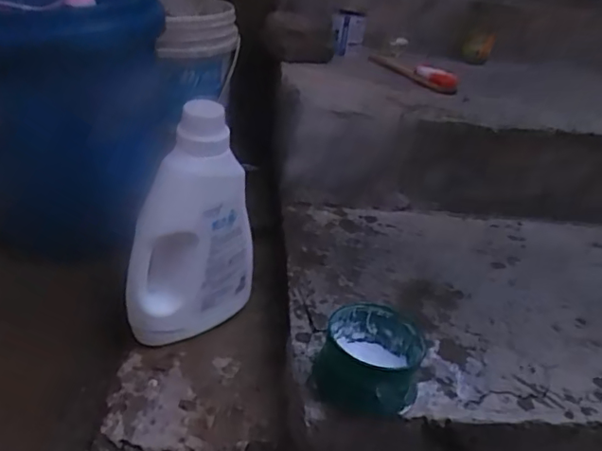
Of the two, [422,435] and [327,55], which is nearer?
[422,435]

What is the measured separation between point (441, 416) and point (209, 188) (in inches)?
13.88

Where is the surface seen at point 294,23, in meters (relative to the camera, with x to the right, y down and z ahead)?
(-0.014, -0.463, 1.301)

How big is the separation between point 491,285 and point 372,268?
0.167 meters

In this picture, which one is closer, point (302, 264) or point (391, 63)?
point (302, 264)

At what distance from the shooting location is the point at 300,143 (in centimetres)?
97.2

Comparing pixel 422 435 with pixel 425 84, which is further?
pixel 425 84

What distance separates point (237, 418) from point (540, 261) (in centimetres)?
51.8

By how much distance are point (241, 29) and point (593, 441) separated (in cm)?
90.5

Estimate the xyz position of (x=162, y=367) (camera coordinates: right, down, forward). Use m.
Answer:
(-0.165, 0.168, 0.676)

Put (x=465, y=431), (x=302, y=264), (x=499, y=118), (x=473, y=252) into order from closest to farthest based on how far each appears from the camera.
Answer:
(x=465, y=431)
(x=302, y=264)
(x=473, y=252)
(x=499, y=118)

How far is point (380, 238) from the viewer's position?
0.877 m

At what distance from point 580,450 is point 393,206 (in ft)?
1.501

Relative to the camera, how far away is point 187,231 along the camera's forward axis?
649 millimetres

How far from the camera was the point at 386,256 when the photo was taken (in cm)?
83.5

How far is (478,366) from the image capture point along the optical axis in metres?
0.649

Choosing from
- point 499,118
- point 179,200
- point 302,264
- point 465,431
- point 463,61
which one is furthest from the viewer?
point 463,61

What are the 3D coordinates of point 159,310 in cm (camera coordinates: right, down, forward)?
(-16.8, 10.1, 67.5)

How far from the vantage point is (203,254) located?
67.8 centimetres

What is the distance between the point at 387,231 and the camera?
898mm

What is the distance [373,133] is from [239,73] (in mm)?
339

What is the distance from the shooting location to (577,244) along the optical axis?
929 mm

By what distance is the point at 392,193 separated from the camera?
954mm
